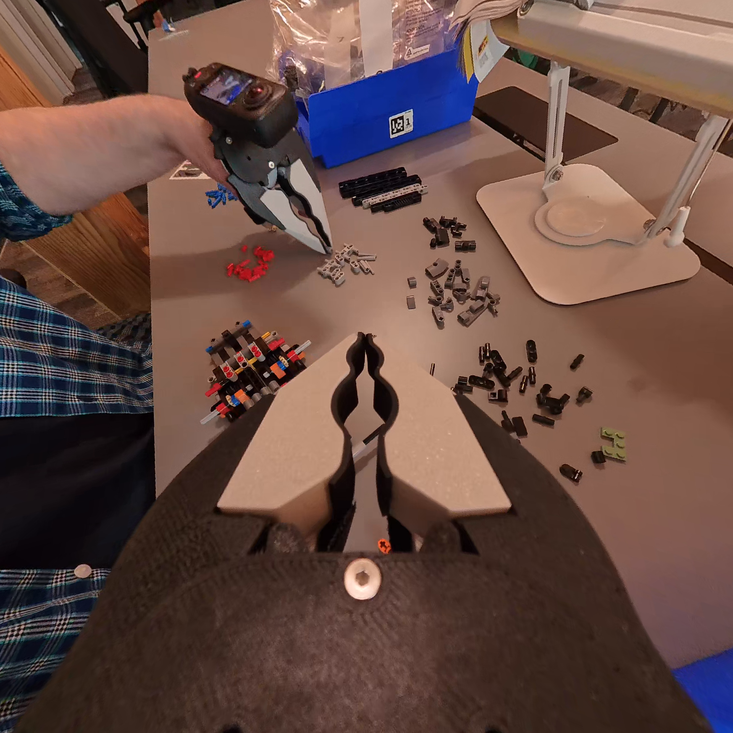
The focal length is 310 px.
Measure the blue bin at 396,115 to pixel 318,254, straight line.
27.4 cm
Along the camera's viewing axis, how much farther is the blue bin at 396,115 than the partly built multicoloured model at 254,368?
17.9 cm
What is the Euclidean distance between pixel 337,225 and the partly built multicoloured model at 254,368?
25.3 cm
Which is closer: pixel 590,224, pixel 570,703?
Pixel 570,703
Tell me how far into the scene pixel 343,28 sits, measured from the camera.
49.5 cm
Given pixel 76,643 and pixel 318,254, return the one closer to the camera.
Pixel 76,643
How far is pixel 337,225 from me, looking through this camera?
43.5 cm
